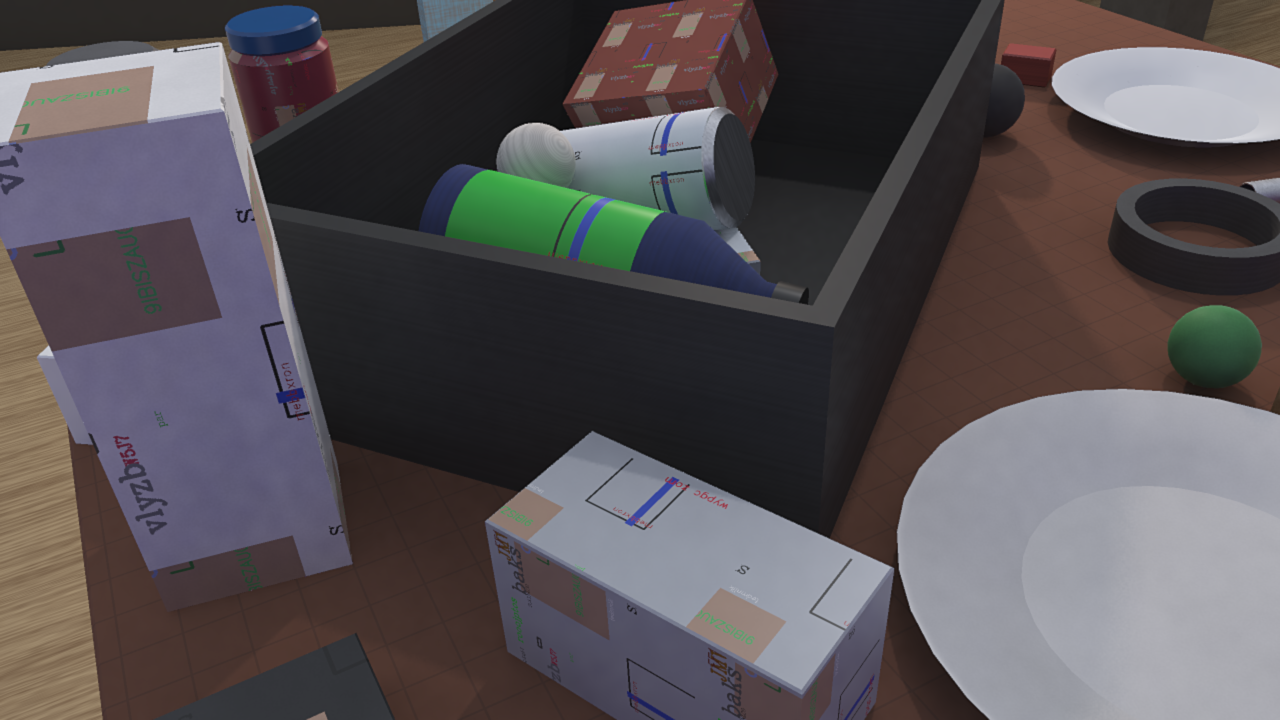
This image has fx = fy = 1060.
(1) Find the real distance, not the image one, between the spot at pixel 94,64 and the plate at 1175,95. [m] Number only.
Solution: 0.740
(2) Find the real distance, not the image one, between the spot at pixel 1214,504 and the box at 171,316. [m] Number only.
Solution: 0.415
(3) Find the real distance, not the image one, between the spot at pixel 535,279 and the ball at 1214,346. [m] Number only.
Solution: 0.320
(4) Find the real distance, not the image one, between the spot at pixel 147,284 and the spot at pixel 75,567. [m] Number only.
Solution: 1.543
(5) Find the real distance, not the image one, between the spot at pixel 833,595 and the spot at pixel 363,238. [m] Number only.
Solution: 0.232
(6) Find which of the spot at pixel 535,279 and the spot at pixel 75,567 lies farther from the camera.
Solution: spot at pixel 75,567
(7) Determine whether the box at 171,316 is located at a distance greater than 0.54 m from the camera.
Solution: No
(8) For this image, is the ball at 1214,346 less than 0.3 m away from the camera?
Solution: No
